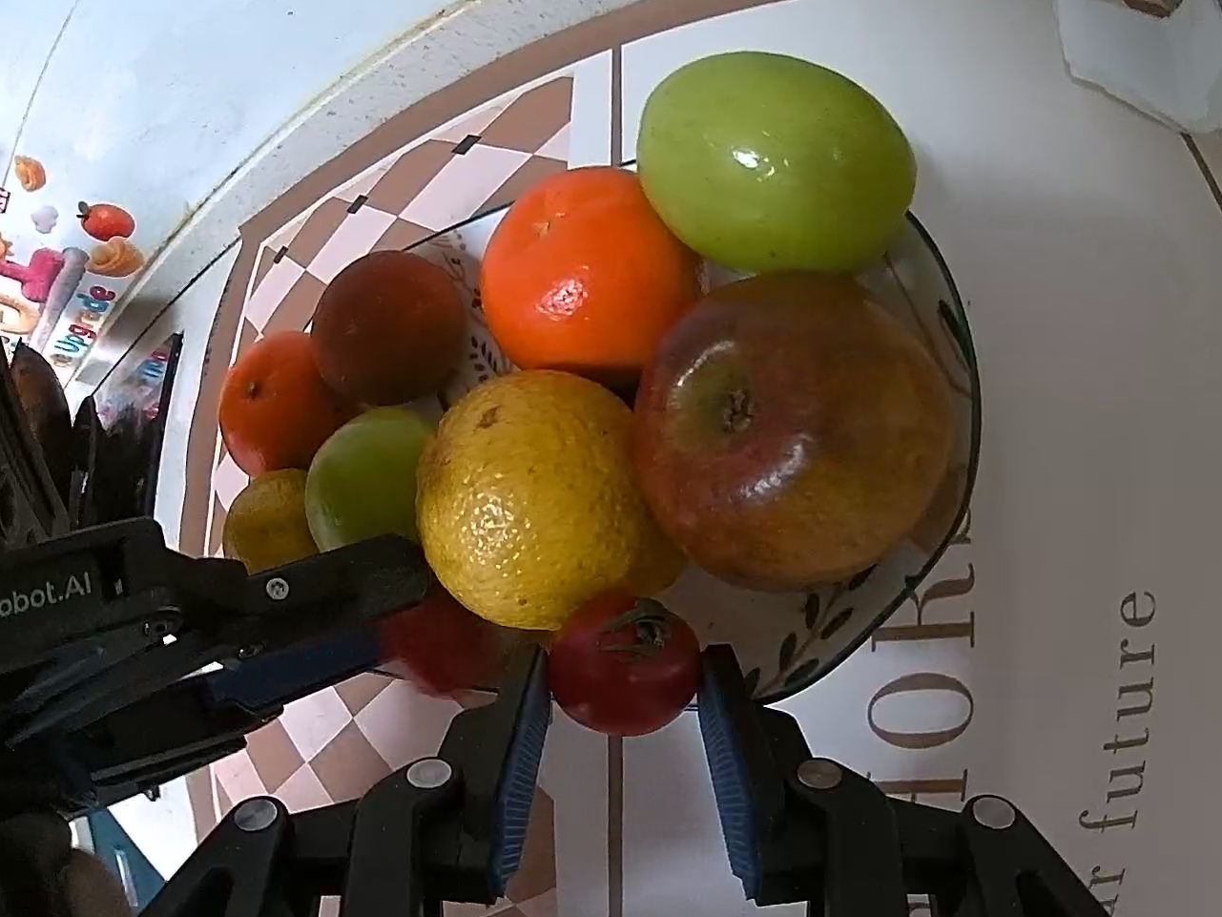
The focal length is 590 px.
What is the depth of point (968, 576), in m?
0.133
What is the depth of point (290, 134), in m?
0.281
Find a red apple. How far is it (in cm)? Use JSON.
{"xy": [792, 416], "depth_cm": 9.1}
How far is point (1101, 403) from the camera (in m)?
0.120
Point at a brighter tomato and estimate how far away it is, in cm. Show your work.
Location: (622, 674)
Edges: (564, 625), (683, 708)
Size in pixels = sqrt((683 - 564)^2 + (708 - 625)^2) = 145 px
True size ≈ 3.0 cm
Distance from the camera = focal length * true size / size in pixels = 590 * 3.0 / 145 = 12.2 cm
